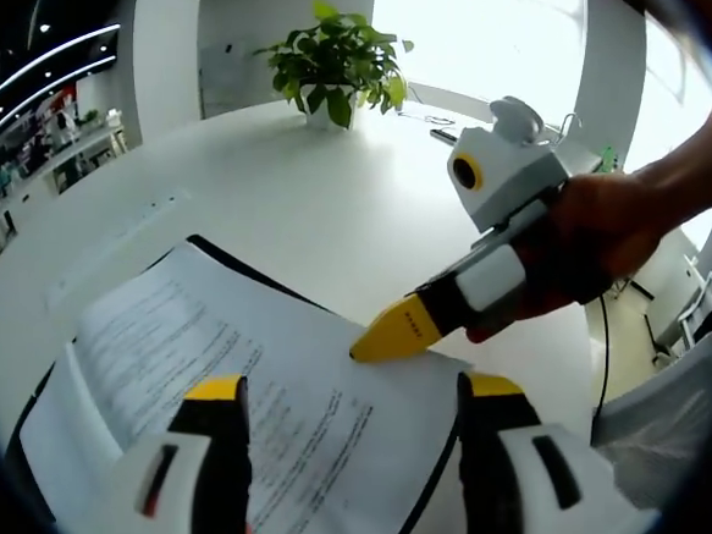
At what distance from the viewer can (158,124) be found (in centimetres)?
162.9

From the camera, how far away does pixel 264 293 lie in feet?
0.675

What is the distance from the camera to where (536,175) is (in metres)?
0.118

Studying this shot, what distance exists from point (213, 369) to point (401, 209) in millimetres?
286

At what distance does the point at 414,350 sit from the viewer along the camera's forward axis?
0.126 metres

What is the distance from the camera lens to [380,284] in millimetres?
235

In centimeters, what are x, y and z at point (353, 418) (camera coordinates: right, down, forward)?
(-0.1, 9.2, 13.7)

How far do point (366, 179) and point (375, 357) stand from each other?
1.065 feet

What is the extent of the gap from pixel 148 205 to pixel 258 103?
9.001 feet

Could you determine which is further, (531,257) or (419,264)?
(419,264)

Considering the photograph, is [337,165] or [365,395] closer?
[365,395]

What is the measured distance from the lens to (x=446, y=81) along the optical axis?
5.276ft

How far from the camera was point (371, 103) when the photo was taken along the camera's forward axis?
61.0 centimetres

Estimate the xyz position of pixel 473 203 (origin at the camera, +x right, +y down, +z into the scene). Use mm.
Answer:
(84, -45, 167)

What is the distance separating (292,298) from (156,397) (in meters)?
0.137

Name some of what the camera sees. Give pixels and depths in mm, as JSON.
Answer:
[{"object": "white table", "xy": [276, 187], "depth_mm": 352}, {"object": "potted plant", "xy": [338, 65], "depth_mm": 454}, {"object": "black folder", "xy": [225, 256], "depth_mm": 240}, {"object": "printed page", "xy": [203, 347], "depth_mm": 160}]

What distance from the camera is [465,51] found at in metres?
1.373

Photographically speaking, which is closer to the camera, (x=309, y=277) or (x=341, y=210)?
(x=309, y=277)
